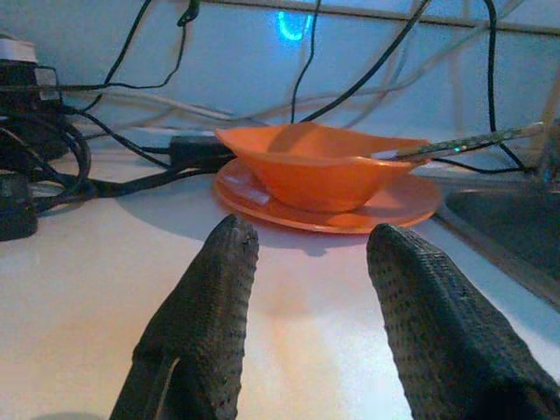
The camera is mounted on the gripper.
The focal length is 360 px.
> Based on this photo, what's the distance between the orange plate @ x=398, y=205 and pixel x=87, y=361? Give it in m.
0.281 metres
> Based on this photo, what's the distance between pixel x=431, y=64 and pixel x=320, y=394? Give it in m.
0.471 metres
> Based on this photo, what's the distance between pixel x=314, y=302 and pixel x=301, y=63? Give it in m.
0.350 metres
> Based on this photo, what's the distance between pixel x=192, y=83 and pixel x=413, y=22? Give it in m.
0.278 metres
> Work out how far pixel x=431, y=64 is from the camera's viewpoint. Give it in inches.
18.9 inches
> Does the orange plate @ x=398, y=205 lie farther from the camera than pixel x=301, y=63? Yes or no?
no
